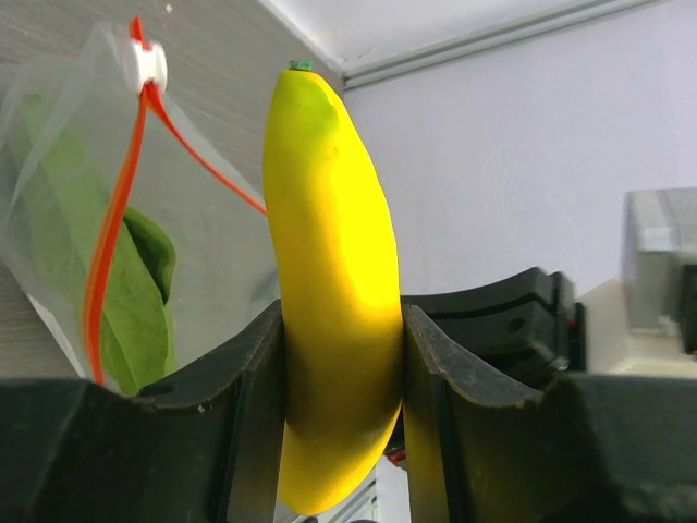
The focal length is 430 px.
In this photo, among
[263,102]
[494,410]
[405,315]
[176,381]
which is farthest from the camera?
[263,102]

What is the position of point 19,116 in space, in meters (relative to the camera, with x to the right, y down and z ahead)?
(-0.243, -0.109, 0.312)

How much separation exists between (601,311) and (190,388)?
0.151 m

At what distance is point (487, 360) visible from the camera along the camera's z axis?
0.522ft

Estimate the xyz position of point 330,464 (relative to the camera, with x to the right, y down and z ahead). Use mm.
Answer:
(-5, 58, 123)

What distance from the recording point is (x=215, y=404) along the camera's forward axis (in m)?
0.069

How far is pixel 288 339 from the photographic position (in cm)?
11.8

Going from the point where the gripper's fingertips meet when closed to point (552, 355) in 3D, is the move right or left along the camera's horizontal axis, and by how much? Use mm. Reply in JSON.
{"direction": "right", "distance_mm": 74}

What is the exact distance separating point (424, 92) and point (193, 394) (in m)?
0.802

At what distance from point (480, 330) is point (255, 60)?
1.731 feet

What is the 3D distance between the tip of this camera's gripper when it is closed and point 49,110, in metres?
0.325

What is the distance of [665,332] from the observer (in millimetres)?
135

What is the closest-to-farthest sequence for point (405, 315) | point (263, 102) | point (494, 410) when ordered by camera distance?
point (494, 410)
point (405, 315)
point (263, 102)

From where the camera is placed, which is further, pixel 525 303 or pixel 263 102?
pixel 263 102

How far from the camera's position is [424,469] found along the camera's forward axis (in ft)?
0.330

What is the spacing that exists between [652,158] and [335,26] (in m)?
0.531

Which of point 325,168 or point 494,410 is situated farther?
point 325,168

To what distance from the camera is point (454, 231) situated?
0.742m

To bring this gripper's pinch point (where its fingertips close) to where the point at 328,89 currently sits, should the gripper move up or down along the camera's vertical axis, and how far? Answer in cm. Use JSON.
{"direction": "up", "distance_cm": 6.3}

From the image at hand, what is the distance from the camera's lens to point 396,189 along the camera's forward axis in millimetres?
794

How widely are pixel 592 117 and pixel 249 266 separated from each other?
22.12 inches

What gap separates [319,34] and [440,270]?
17.84 inches

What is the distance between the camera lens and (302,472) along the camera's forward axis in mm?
126

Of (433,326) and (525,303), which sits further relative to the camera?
(525,303)

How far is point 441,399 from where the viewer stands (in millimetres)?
83

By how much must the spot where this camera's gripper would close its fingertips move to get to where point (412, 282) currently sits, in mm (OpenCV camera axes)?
(116, 18, 622)

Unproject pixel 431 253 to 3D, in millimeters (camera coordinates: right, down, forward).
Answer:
(147, -18, 758)
